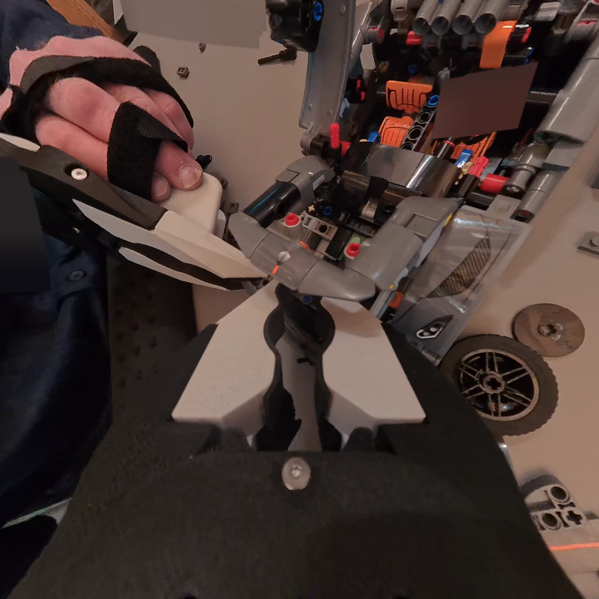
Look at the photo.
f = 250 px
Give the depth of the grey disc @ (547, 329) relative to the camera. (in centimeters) ~11.5cm
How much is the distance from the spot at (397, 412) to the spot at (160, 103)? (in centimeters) ~21.3cm
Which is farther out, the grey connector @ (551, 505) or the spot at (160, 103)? the spot at (160, 103)
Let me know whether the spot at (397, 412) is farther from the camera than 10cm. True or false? false
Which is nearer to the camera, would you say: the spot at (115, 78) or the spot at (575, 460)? the spot at (575, 460)
